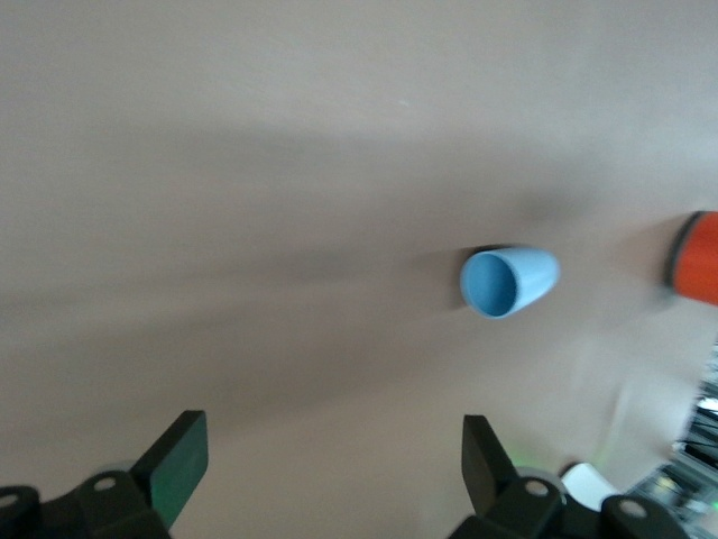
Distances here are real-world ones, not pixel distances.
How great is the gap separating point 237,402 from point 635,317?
31.52 inches

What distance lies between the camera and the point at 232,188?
0.332 meters

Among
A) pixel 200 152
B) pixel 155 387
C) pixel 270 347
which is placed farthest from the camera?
pixel 270 347

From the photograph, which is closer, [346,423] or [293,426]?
[293,426]

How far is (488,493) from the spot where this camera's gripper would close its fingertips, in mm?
64

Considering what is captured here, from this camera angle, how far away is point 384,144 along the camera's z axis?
0.398 m

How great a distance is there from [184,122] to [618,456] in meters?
1.200

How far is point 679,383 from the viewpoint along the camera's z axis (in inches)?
45.92

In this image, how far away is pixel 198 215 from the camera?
1.061 feet

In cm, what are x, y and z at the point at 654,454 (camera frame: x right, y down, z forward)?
(84.2, 51.8, 124.2)

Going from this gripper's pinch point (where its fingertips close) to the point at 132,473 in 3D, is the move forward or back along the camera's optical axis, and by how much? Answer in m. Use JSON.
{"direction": "back", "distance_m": 0.046}

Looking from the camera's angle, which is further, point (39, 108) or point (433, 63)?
point (433, 63)

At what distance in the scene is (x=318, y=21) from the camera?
330 mm

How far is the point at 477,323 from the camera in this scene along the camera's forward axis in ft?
1.834

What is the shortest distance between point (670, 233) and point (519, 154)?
1.703 ft

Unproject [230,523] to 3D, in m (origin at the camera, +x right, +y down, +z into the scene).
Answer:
(-0.131, 0.248, 0.428)

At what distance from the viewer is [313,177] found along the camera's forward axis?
0.368m

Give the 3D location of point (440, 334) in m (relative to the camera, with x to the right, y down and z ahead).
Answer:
(0.093, 0.072, 0.523)

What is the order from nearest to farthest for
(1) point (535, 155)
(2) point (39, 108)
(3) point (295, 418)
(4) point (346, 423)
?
(2) point (39, 108) → (3) point (295, 418) → (4) point (346, 423) → (1) point (535, 155)

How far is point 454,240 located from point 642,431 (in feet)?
3.199

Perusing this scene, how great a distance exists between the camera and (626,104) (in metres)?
0.607

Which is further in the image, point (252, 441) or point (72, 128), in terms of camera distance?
point (252, 441)

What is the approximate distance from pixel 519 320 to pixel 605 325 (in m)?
0.275

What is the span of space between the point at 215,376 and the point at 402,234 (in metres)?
0.221

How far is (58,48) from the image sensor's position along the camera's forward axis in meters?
0.251

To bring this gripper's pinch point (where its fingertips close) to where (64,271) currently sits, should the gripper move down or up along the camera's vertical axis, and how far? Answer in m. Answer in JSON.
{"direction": "up", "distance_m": 0.064}

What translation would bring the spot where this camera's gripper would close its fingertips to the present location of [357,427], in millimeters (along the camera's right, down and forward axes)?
(4, 111, 327)
